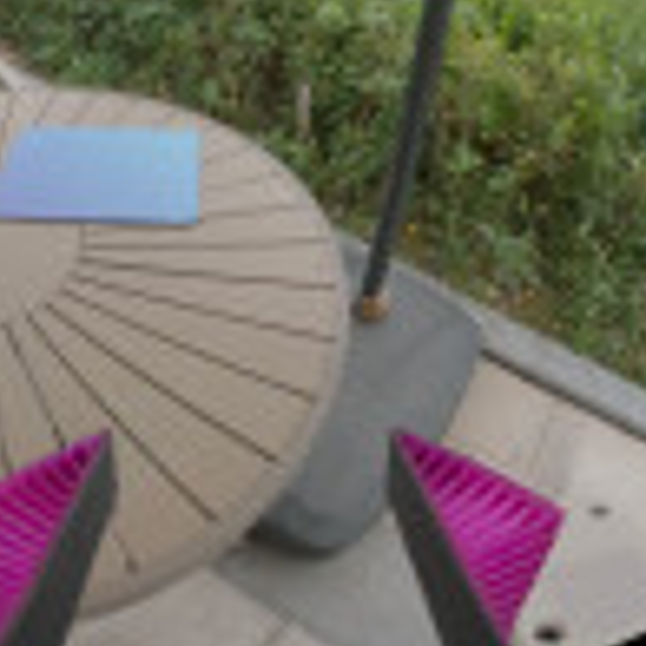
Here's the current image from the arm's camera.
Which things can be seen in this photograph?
A round slatted table, a flat blue object, a dark pole on a grey base, green shrubbery, paving and two magenta and dark grey gripper fingers are visible.
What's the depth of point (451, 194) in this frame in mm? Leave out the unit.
1675
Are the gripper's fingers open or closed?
The gripper's fingers are open.
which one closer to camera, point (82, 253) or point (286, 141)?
point (82, 253)
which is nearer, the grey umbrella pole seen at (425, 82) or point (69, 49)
grey umbrella pole seen at (425, 82)
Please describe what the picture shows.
The picture shows an outdoor paved area with a round slatted table bearing a flat blue object, beside a dark pole in a grey base and dense greenery, with two gripper fingers in the foreground.
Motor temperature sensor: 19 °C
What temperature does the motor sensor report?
19 °C
